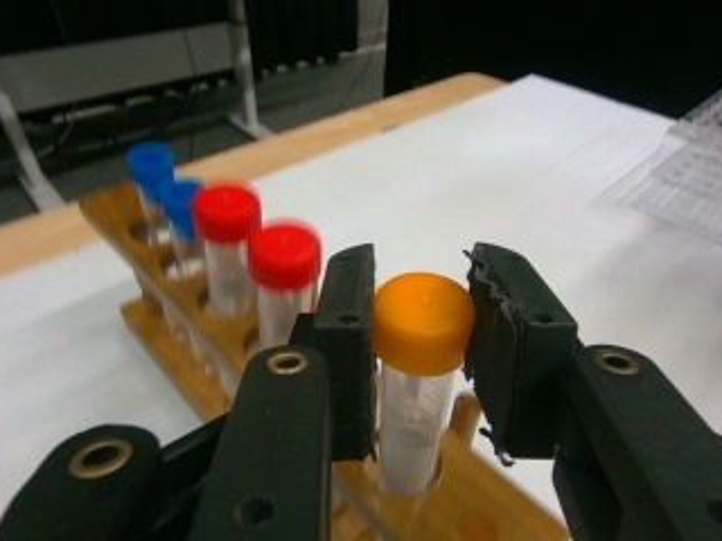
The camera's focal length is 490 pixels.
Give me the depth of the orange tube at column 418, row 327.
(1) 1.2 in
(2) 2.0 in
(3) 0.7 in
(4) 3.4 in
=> 4
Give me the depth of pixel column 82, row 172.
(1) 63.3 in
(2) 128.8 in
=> 1
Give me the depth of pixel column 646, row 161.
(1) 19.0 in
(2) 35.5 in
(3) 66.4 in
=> 1
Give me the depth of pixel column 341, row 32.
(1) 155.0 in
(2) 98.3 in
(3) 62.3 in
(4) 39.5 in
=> 2
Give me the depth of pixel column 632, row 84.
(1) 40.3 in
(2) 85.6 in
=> 1
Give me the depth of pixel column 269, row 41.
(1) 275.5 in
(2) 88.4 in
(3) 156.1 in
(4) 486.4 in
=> 2
